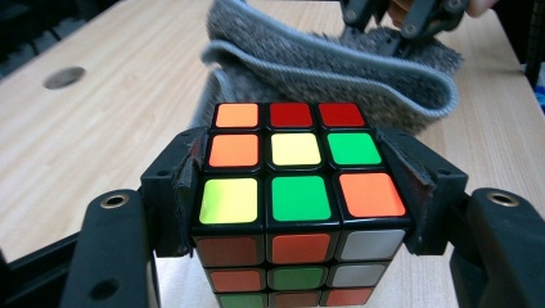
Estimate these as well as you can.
Report the depth difference of pixel (171, 21) with respect to pixel (243, 247).
1) 733 mm 2) 1508 mm 3) 3105 mm 4) 356 mm
=> 4)
Report the depth difference of pixel (356, 42) with respect to pixel (189, 241).
1) 211 mm 2) 132 mm 3) 51 mm 4) 82 mm
=> 4)
Does the gap between the lens and pixel (399, 202) exceed 110 mm?
1) No 2) Yes
=> 1)
